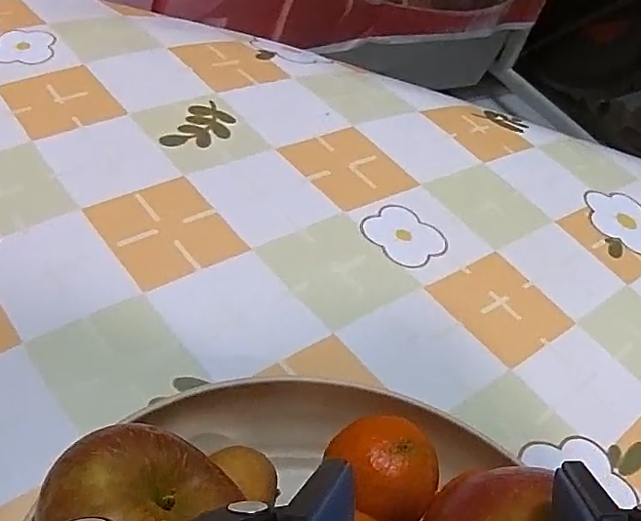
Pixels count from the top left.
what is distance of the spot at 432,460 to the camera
~9.0 inches.
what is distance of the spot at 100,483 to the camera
~6.6 inches.
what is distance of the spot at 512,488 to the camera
~6.7 inches.
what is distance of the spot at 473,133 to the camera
~17.3 inches.
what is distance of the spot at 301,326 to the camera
~11.8 inches.
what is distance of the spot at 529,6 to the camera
~49.7 inches.
